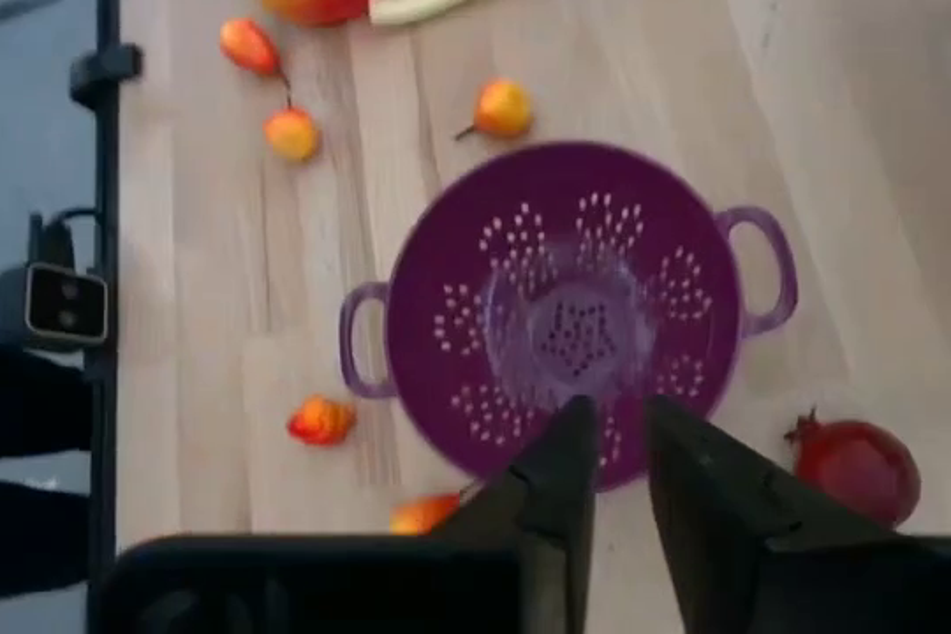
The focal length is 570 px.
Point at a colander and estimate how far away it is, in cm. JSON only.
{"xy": [560, 296], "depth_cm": 29.6}
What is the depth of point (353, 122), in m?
0.36
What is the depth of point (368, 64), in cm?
36.9
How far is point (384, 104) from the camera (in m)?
0.36
